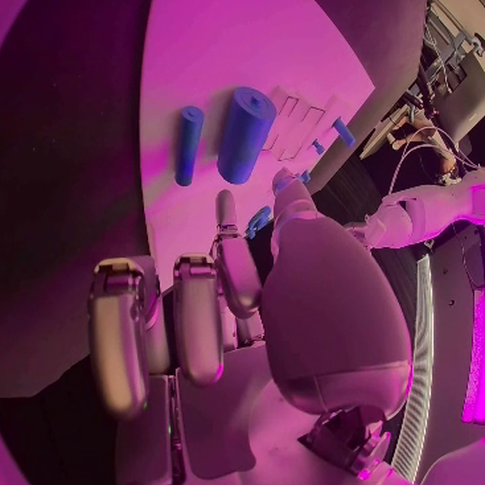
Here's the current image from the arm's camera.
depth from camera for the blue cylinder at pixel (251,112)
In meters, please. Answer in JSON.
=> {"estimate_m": 0.098}
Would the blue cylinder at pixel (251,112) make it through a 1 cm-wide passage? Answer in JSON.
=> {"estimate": false}
